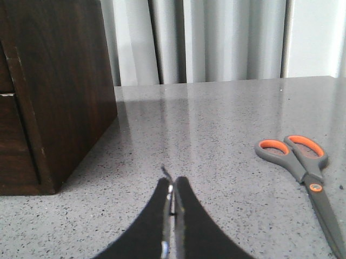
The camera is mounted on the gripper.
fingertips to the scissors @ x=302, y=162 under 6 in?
no

